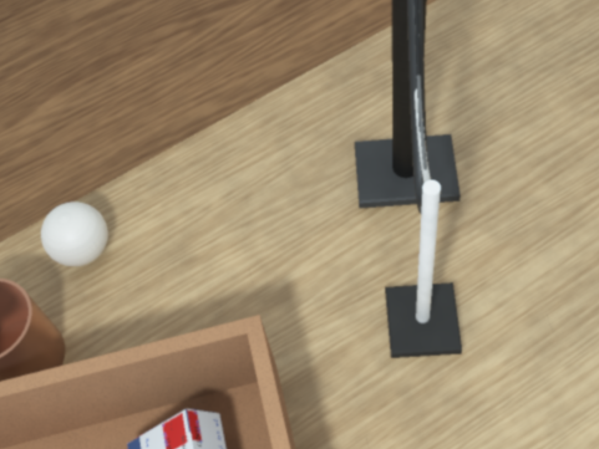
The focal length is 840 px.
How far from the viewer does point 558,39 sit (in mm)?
1009

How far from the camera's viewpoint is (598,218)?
88.3cm

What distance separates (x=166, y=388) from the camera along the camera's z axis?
788 mm

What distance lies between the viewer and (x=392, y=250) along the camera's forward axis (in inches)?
34.94

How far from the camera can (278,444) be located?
675mm

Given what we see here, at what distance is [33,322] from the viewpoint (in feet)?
2.581

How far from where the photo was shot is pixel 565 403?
0.790 metres

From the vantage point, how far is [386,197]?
90.4cm
